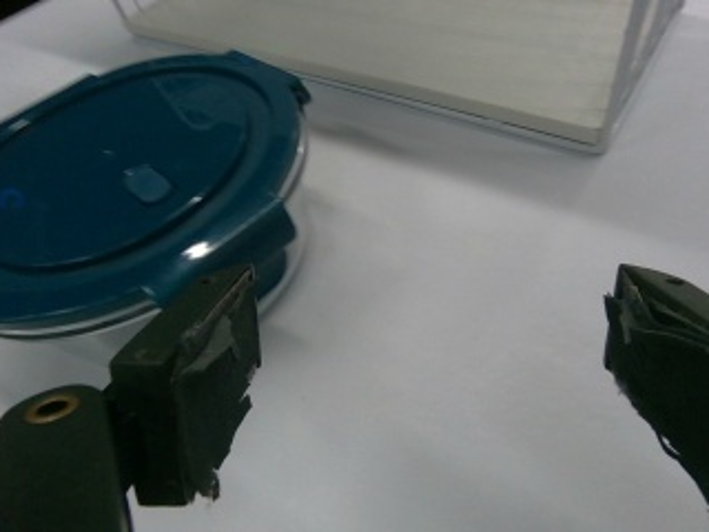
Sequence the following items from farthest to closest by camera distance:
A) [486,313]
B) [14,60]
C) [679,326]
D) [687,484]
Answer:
[14,60], [486,313], [687,484], [679,326]

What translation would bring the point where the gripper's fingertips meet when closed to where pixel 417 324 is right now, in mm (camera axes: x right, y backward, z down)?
(8, -84, 18)

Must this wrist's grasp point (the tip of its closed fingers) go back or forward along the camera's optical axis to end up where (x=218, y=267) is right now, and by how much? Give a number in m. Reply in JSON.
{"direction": "forward", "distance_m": 0.044}

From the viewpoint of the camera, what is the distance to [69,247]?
0.528 feet

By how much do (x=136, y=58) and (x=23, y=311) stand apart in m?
0.309

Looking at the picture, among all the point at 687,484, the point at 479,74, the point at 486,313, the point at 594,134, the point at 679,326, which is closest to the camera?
the point at 679,326

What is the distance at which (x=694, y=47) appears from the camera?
0.274 meters

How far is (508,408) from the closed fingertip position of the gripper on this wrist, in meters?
0.081

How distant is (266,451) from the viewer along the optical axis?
176 mm

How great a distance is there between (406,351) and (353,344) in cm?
2.2

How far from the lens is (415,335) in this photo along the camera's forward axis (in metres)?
0.192

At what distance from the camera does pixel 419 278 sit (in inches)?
8.23

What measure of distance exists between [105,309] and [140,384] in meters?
0.093

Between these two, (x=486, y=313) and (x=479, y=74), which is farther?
(x=479, y=74)

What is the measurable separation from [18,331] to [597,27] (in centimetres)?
33.2

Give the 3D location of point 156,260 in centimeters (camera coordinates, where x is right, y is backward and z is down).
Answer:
(-6.0, -15.1, -0.2)

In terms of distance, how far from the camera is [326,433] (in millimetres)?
175

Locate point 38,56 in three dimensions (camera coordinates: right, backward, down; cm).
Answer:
(-26.9, -43.2, -18.0)

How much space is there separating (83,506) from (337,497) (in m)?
0.124

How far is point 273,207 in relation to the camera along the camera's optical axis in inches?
6.22

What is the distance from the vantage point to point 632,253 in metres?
0.196

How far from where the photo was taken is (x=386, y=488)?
16.0 centimetres

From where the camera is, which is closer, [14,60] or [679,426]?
[679,426]

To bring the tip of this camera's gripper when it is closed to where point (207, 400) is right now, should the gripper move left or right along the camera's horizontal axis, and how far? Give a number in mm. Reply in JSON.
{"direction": "left", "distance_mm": 40}

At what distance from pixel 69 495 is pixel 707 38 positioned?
1.215 ft

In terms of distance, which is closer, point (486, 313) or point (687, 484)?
point (687, 484)

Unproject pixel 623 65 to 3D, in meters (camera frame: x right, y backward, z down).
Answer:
(0.120, -0.205, -0.090)
